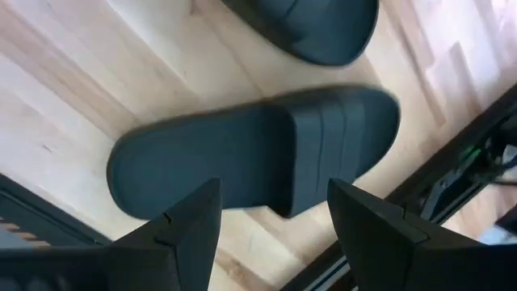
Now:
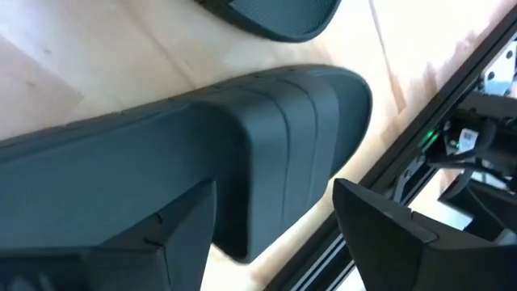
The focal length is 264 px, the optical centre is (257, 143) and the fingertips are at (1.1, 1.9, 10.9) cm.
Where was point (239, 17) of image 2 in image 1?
[298, 51]
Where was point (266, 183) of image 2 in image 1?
[305, 167]
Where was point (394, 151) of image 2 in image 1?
[432, 163]
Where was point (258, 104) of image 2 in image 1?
[305, 107]
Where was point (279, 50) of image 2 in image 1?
[326, 73]
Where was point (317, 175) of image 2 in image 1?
[343, 173]
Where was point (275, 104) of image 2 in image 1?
[316, 107]
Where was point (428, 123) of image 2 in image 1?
[469, 138]
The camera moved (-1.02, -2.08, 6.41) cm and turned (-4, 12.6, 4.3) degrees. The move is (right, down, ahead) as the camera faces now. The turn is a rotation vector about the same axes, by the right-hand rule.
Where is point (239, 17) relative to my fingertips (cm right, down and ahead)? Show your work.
Match in image 1: (298, 51)
Lens distortion: small
Without the rotation = (298, 51) rotated by (4, -12.6, -4.3) degrees = (232, 30)
Shift in y = 30 − 17 = 13 px
Pixels from centre = 30 − 143 = -113 px
Depth = (focal length × move down − pixels from centre × move ahead) / shift = (264 × (-2.08) − (-113) × 6.41) / 13 = (-549.12 − (-724.33)) / 13 = 175.21 / 13 = 13.5 cm
Right of the camera = (x − centre x) × depth / focal length = (239 − 257) × 13.5 / 264 = -0.9 cm
Down from the camera = (y − centre y) × depth / focal length = (17 − 143) × 13.5 / 264 = -6.4 cm
From the fingertips = (right, down, depth) − fingertips = (-0.9, -6.4, 13.5) − (1.1, 1.9, 10.9) = (-2.0, -8.3, 2.6) cm
Would the fingertips close on that exact spot? no
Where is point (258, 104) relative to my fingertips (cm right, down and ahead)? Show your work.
Match in image 1: (305, 107)
Lens distortion: small
Without the rotation = (305, 107) rotated by (4, -12.6, -4.3) degrees = (243, 87)
Shift in y = 87 − 104 = -17 px
Pixels from centre = 87 − 143 = -56 px
Depth = (focal length × move down − pixels from centre × move ahead) / shift = (264 × (-2.08) − (-56) × 6.41) / (-17) = (-549.12 − (-358.96)) / (-17) = -190.16 / (-17) = 11.2 cm
Right of the camera = (x − centre x) × depth / focal length = (258 − 257) × 11.2 / 264 = 0.0 cm
Down from the camera = (y − centre y) × depth / focal length = (104 − 143) × 11.2 / 264 = -1.7 cm
From the fingertips = (right, down, depth) − fingertips = (0.0, -1.7, 11.2) − (1.1, 1.9, 10.9) = (-1.1, -3.6, 0.3) cm
Would the fingertips close on that exact spot? no
